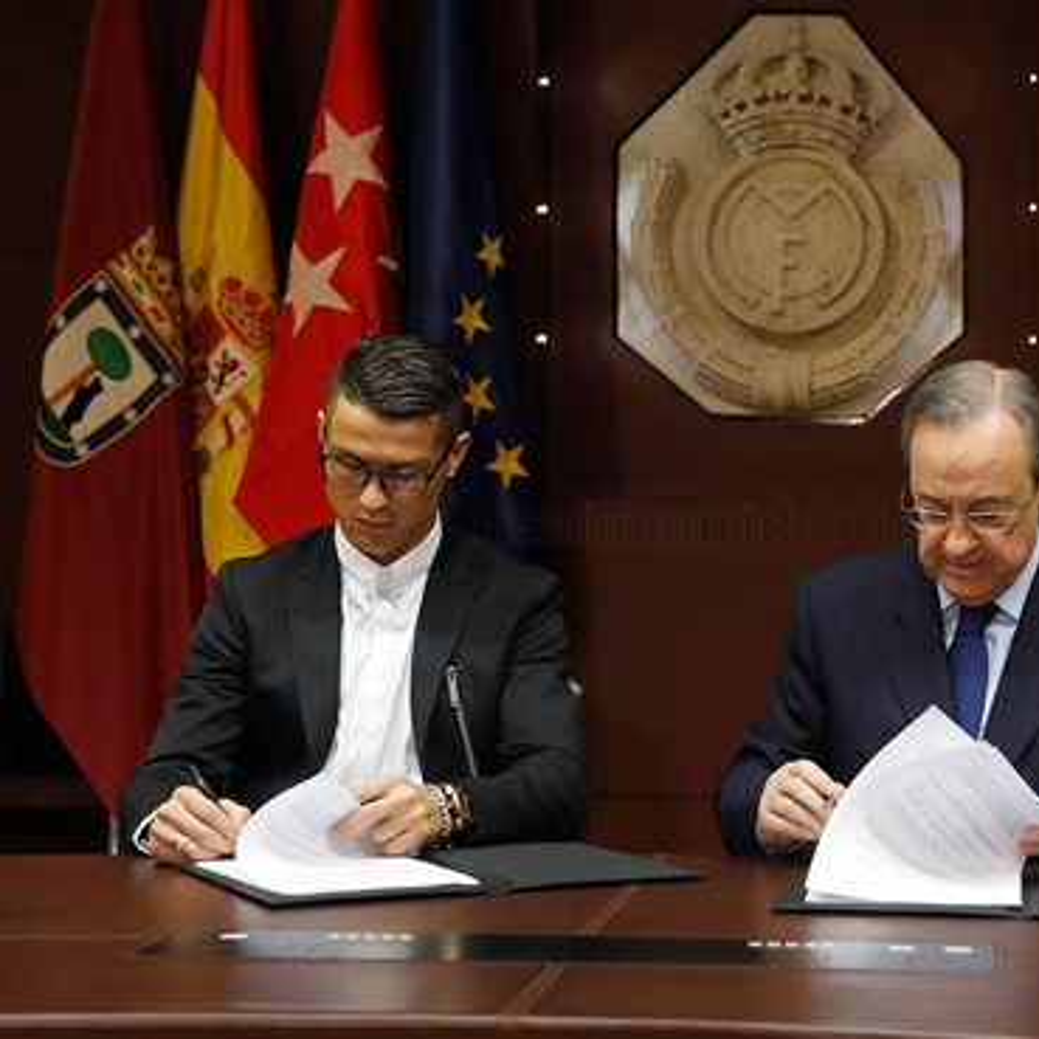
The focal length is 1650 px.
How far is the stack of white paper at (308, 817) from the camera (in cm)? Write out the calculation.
Endpoints: (192, 866), (479, 885)
True size ≈ 37.4 cm
Apparent size = √((479 - 192)² + (885 - 866)²) = 288 px
Distance = focal length · true size / apparent size = 1650 · 37.4 / 288 = 214.3 cm
